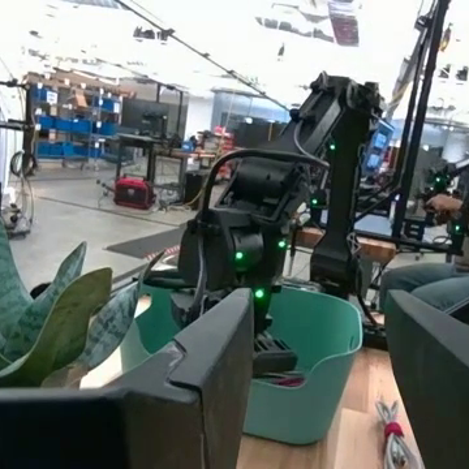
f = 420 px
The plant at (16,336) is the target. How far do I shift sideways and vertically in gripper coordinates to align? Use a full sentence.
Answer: The in-plane displacement from the gripper axis to the plant at (16,336) amounts to 19.2 cm to the left and 10.0 cm down.
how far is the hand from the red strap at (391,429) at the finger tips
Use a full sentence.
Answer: Measured at the fingertips, my distance to the red strap at (391,429) is 43.3 cm.
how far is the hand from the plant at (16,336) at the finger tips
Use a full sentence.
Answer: Measured at the fingertips, my distance to the plant at (16,336) is 25.7 cm.
